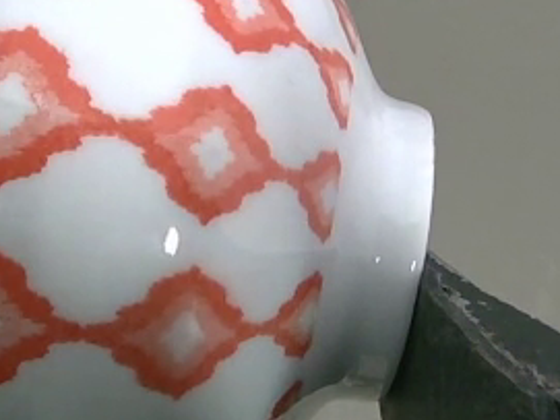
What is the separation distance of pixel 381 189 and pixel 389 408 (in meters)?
0.038

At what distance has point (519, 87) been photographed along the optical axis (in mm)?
381

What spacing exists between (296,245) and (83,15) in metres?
0.036

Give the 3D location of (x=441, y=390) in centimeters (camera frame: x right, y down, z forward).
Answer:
(1.9, 2.1, 10.2)

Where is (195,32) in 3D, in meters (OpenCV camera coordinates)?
(-0.010, -0.020, 0.091)

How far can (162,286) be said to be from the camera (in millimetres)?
88

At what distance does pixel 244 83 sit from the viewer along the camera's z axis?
0.092m

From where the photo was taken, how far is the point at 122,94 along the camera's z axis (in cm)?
8.5

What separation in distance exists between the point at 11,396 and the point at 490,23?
33.0cm

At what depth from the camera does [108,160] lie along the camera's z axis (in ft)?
0.277

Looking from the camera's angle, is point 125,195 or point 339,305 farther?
point 339,305

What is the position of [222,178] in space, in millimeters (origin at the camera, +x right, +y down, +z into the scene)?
(-6, -3, 89)

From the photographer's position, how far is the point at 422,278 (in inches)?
4.57

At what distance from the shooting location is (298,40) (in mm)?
99

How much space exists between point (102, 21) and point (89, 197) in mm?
20

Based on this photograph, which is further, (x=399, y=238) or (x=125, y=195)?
(x=399, y=238)

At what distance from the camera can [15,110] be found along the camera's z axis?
0.082 m

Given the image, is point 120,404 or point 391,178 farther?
point 391,178

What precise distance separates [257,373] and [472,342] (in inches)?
0.96

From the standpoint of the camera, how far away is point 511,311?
0.105 meters

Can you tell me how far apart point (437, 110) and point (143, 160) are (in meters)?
0.295
